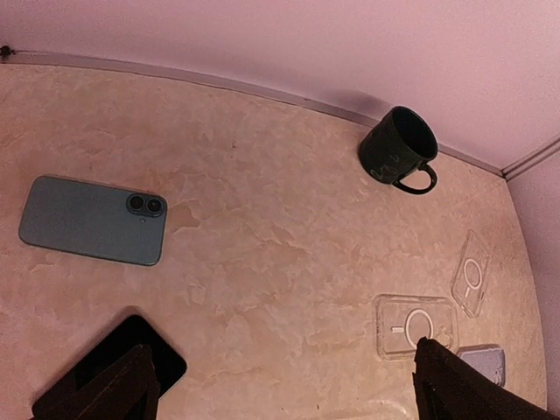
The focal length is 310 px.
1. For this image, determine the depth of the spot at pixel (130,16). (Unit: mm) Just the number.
302
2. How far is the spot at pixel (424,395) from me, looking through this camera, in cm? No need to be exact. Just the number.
8
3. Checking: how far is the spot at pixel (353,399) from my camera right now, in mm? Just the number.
290
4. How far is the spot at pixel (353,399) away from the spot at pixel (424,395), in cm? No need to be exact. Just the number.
25
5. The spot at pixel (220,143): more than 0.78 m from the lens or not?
nope
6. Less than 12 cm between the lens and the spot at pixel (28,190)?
nope
